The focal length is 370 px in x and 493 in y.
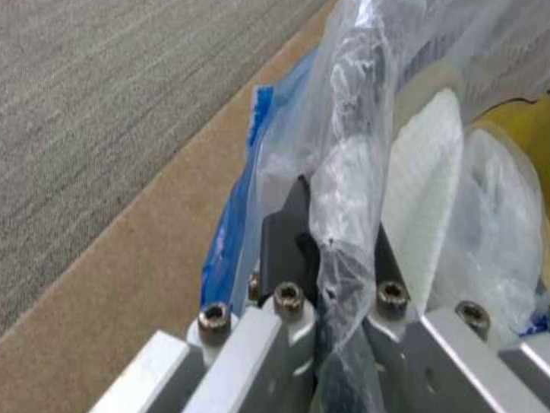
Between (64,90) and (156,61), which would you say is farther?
(156,61)

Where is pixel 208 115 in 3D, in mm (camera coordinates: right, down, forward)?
(-117, -122, 660)

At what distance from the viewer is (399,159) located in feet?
0.511

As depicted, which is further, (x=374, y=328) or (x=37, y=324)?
(x=37, y=324)

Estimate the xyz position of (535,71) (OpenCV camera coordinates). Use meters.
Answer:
(0.119, -0.046, 0.165)

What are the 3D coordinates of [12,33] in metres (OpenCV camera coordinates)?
(-0.495, -0.244, 0.697)

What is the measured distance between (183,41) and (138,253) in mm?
422

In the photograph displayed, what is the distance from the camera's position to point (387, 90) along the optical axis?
0.378 feet

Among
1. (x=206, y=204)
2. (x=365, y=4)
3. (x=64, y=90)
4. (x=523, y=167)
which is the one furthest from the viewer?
(x=64, y=90)

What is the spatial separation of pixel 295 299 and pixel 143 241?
44.2cm

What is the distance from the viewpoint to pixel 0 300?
42.8cm

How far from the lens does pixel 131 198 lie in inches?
21.03

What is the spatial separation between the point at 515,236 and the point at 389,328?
11.5 cm

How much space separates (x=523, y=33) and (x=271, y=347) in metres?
0.151

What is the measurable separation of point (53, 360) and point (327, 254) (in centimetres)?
41.1

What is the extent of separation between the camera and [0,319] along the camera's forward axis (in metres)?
0.417

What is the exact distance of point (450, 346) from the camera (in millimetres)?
78

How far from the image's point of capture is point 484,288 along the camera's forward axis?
16.5 centimetres

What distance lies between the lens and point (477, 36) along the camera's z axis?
0.151 m

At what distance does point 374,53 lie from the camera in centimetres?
11.5

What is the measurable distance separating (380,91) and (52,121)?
622mm

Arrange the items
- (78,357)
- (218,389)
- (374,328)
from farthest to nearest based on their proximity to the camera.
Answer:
1. (78,357)
2. (374,328)
3. (218,389)

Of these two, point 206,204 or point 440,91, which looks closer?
point 440,91
